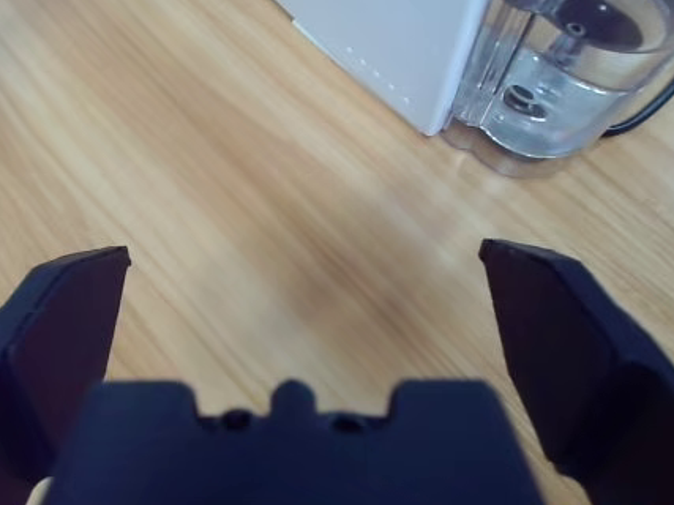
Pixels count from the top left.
Q1. Which is at a greater distance from the camera, the spot at pixel [616, 49] or the spot at pixel [436, 368]?
Options: the spot at pixel [436, 368] | the spot at pixel [616, 49]
A1. the spot at pixel [436, 368]

Q2. Which is at a greater distance from the camera, the spot at pixel [187, 382] or the spot at pixel [93, 49]?
Options: the spot at pixel [93, 49] | the spot at pixel [187, 382]
A2. the spot at pixel [93, 49]

Q3. Find the distance between the spot at pixel [269, 232] and the camera.
Options: 59.8 centimeters | 27.6 centimeters | 129.2 centimeters | 279.4 centimeters
A3. 27.6 centimeters

Q4. What distance separates the spot at pixel [660, 226] from the camera?
Options: 97.2 centimeters | 27.3 centimeters | 14.4 centimeters | 51.5 centimeters
A4. 27.3 centimeters

